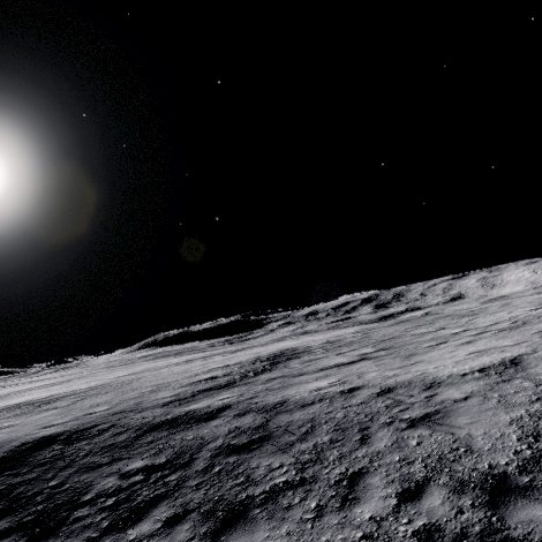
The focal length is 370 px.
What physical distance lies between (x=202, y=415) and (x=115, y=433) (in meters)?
2.98

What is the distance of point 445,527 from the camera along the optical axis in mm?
4996

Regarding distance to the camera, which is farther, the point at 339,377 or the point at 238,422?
the point at 339,377

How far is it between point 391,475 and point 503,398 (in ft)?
11.0

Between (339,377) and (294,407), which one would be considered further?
(339,377)

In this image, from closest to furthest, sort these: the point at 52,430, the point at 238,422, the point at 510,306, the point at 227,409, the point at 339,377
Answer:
the point at 238,422 < the point at 227,409 < the point at 339,377 < the point at 52,430 < the point at 510,306

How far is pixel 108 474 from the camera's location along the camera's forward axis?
29.5 ft

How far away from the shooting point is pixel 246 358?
80.1 ft

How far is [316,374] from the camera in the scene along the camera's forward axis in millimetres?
13868

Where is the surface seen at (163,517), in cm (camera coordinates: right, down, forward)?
(-203, 464, 677)

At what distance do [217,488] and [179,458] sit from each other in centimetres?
209

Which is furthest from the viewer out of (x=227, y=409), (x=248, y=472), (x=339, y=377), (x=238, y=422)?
(x=339, y=377)

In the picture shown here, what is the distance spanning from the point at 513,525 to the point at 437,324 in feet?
59.5

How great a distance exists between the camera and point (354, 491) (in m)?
6.20

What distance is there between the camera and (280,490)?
265 inches

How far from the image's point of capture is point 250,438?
9090 millimetres

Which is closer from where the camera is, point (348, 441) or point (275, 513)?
point (275, 513)

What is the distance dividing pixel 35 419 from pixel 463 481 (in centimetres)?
1817

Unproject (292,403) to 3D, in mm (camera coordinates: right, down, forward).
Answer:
(586, 3878, 10698)

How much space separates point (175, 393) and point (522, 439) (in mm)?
13008

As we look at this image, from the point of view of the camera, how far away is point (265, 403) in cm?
1118

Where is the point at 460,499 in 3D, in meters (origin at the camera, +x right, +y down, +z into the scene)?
(2.69, 3.30, 5.42)

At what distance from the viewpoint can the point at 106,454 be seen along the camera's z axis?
10164mm
